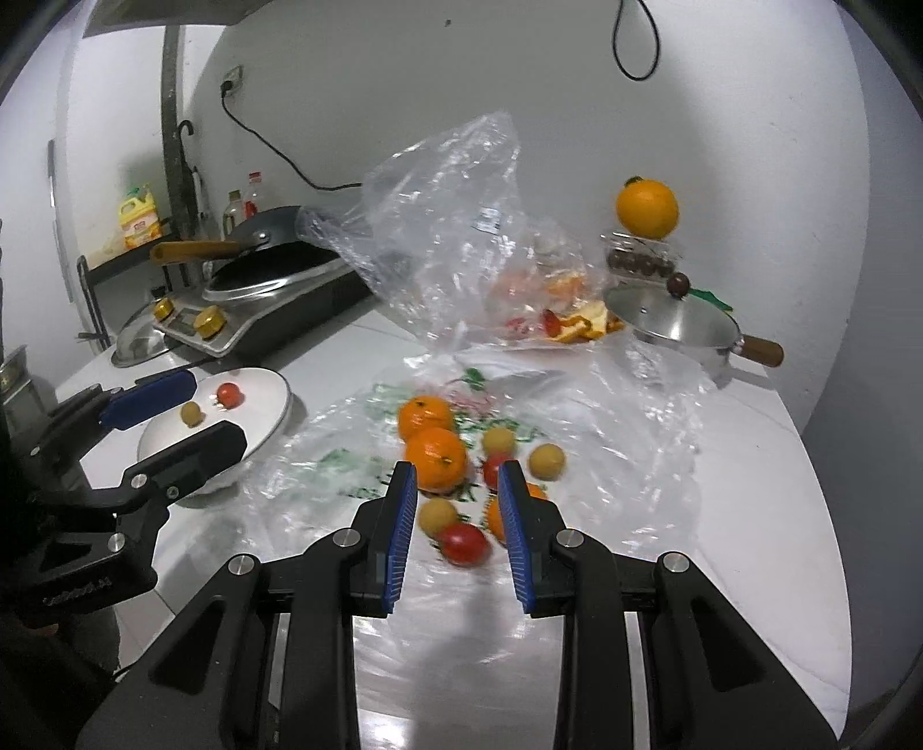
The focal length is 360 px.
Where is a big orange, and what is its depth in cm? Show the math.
Pixel: (437, 452)
Endpoints: (423, 429), (452, 488)
Size in pixels = √((452 - 423)² + (488 - 429)²) = 66 px
Real size ≈ 4.5 cm
Distance = focal length · real size / size in pixels = 360 · 4.5 / 66 = 24.5 cm
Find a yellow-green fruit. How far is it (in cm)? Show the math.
Pixel: (546, 462)
Endpoints: (528, 462), (565, 462)
Size in pixels = 565 - 528 = 37 px
Real size ≈ 2.7 cm
Distance = focal length · real size / size in pixels = 360 · 2.7 / 37 = 26.3 cm
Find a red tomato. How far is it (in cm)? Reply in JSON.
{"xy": [462, 543], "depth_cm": 18.8}
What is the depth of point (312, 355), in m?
0.43
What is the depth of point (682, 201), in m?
0.46
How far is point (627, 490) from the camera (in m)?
0.21
